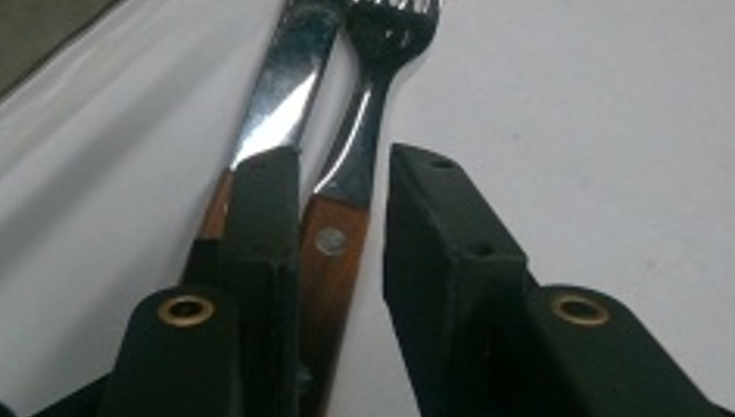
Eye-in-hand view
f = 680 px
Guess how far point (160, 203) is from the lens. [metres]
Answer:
0.140 metres
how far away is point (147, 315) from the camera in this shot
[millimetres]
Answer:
68 millimetres
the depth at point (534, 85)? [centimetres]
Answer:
17.6 centimetres
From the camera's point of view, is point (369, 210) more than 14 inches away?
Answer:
No
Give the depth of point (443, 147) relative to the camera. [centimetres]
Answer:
16.1 centimetres
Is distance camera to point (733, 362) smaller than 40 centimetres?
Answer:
Yes
